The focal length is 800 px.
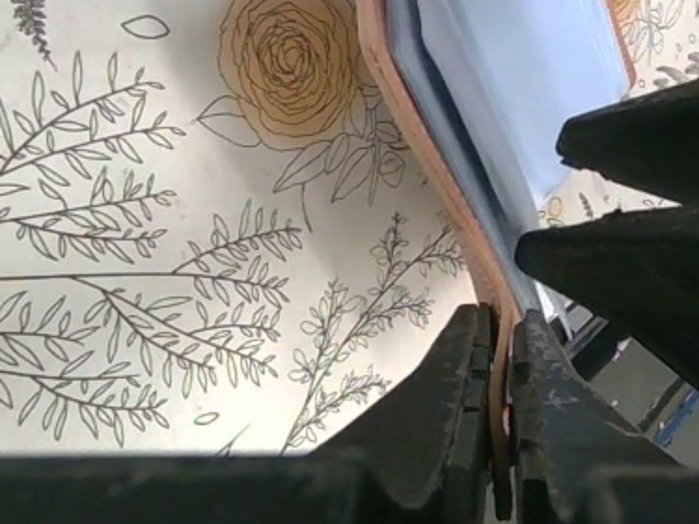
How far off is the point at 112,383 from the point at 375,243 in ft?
0.239

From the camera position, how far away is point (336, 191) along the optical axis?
20.3 centimetres

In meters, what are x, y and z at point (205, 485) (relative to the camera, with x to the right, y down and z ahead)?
(-0.006, 0.009, 0.036)

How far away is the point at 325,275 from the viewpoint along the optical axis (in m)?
0.204

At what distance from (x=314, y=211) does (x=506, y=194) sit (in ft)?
0.187

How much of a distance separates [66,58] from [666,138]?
0.428 feet

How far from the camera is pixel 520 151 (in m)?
0.233

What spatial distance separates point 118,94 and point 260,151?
0.034 m

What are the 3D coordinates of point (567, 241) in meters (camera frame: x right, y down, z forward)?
(0.047, -0.004, 0.166)

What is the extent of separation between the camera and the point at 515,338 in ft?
0.400

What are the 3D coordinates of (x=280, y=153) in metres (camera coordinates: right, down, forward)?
(-0.015, -0.025, 0.190)

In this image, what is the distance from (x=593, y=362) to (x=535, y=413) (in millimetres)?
224

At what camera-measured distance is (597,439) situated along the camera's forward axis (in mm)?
82

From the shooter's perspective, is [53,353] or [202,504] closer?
[202,504]

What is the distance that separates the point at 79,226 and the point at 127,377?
0.033 metres

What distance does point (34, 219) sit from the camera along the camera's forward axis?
15.8 centimetres

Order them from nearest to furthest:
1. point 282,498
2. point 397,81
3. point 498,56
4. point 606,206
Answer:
1. point 282,498
2. point 397,81
3. point 498,56
4. point 606,206

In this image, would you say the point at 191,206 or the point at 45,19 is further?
the point at 191,206

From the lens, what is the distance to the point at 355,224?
208 mm

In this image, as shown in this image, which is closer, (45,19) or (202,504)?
(202,504)

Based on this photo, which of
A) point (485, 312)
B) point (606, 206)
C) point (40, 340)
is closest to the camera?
point (485, 312)

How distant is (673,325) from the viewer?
169 millimetres

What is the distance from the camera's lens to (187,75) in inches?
6.79
